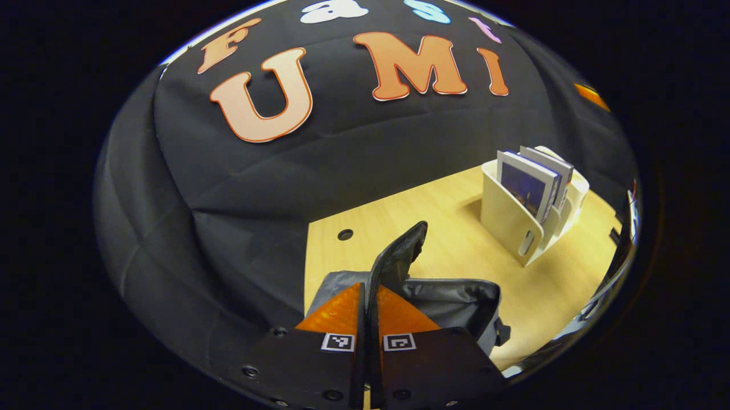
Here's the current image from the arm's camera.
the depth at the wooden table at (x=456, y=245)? 17.7 in, roughly.
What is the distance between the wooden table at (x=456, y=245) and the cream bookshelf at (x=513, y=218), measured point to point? Somewhere around 7.2 in.
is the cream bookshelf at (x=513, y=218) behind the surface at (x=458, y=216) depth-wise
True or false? False.
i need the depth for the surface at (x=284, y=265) Close to 30.9 in.
